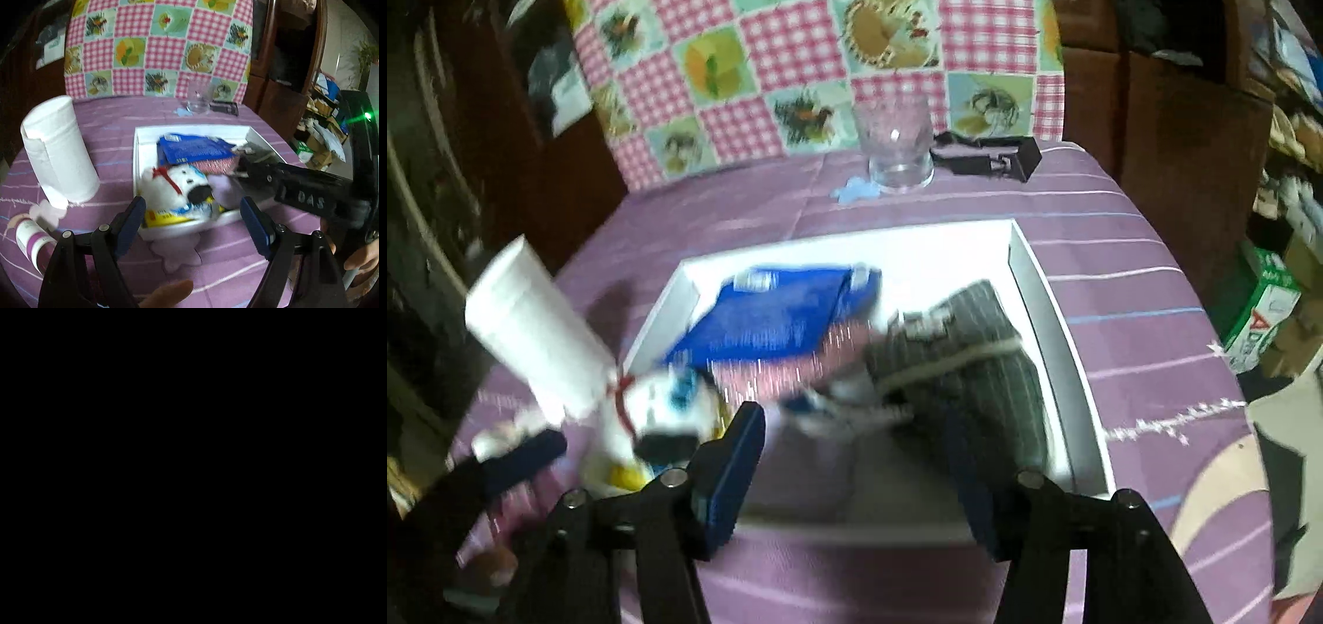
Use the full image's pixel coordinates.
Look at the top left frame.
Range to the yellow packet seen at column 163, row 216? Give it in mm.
152

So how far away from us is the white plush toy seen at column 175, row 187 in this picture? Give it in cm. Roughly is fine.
15

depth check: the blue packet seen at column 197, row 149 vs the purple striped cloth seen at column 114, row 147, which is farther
purple striped cloth

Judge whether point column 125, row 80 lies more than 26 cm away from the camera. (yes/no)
Yes

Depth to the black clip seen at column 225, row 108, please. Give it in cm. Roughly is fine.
47

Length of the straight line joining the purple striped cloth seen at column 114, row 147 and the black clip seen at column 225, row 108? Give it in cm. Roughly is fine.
37

